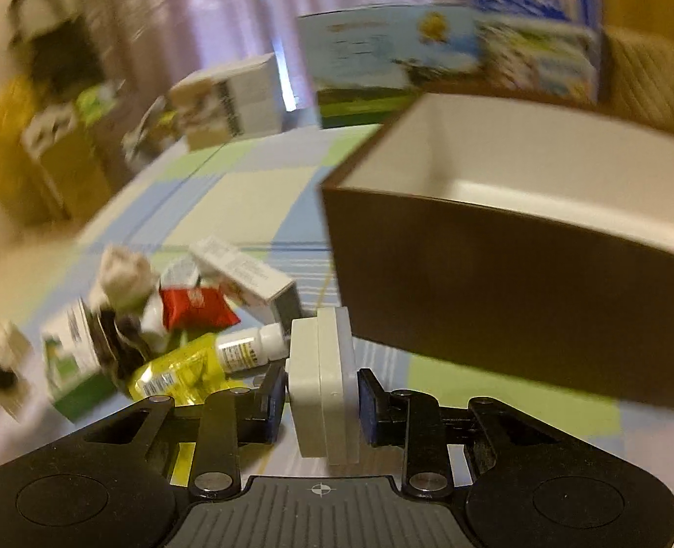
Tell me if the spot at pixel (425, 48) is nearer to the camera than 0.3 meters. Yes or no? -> No.
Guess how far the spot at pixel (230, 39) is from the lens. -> 1.307 meters.
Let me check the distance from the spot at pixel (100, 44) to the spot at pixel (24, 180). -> 0.881 meters.
